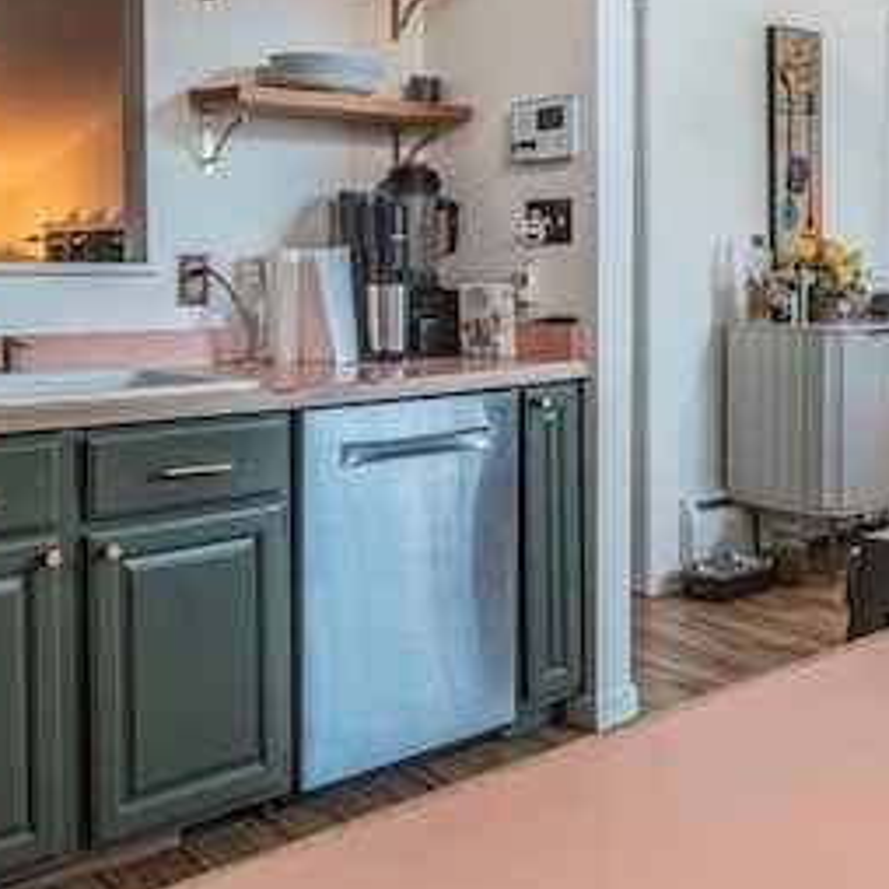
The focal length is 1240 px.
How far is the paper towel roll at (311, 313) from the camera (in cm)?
299.2
